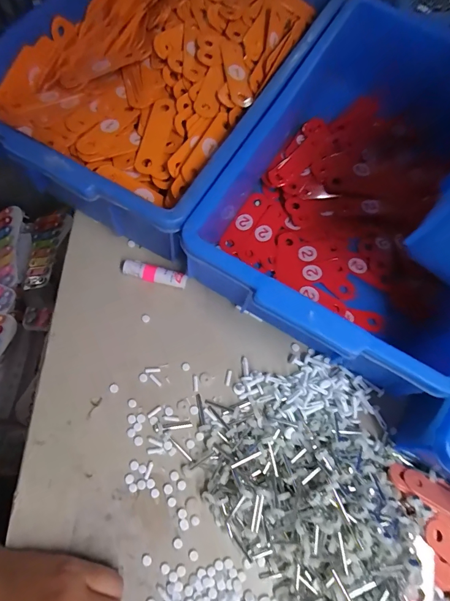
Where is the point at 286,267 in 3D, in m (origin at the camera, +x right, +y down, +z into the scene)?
(0.064, -0.034, 0.388)

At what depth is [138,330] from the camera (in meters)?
0.36

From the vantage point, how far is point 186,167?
327mm

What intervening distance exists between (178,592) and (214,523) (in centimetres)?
5.7

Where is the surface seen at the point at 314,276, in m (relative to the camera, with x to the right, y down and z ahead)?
(0.093, -0.024, 0.387)

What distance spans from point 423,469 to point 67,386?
33.8 centimetres

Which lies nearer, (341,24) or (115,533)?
(115,533)

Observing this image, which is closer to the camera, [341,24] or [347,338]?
[347,338]

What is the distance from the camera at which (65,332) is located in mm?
350

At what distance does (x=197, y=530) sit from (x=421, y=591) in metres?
0.19

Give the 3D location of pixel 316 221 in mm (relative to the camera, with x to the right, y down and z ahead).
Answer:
(98, -86, 403)

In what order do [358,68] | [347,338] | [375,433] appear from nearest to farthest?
[347,338] < [375,433] < [358,68]

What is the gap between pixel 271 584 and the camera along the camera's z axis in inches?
11.70

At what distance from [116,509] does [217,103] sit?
389 mm

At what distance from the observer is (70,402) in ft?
1.07

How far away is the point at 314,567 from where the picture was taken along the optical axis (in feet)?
0.94

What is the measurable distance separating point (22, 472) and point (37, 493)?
0.02 metres

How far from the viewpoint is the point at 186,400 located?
33.7 cm

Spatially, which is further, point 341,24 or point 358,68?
point 358,68

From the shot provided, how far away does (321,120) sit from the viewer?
0.45m

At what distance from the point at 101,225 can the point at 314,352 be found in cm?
26.3

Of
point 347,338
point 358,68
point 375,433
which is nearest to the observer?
point 347,338

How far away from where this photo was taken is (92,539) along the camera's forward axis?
0.954 feet
